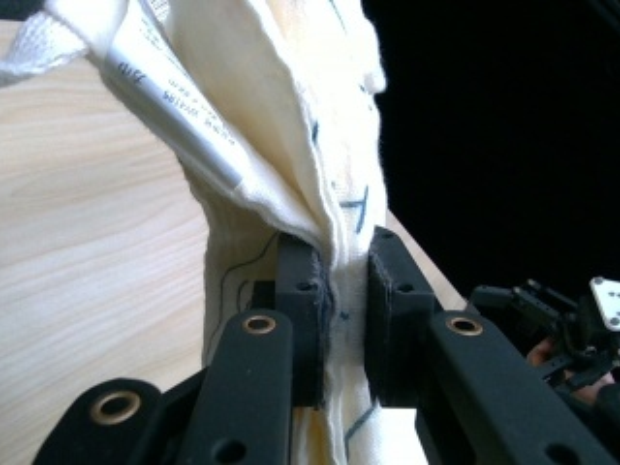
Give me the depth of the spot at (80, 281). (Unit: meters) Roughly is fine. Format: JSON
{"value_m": 0.29}

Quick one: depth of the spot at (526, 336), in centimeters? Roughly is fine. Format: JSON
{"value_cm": 45}

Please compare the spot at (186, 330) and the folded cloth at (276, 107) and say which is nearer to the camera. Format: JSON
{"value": "folded cloth at (276, 107)"}

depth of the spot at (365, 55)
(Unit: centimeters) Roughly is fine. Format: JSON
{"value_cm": 10}

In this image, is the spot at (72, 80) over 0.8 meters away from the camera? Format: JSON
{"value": false}

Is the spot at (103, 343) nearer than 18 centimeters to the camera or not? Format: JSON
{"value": false}

